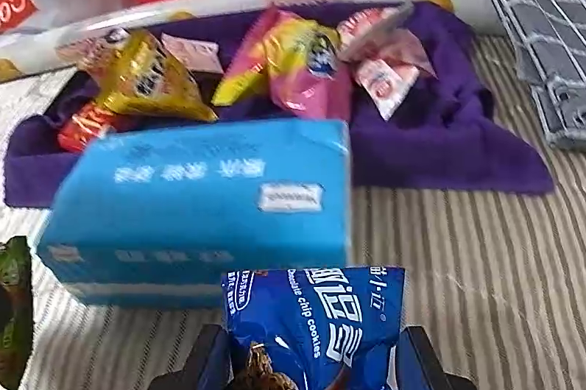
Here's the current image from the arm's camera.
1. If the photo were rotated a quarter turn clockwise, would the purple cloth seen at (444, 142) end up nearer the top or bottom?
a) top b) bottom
b
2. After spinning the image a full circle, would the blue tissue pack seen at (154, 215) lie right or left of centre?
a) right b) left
b
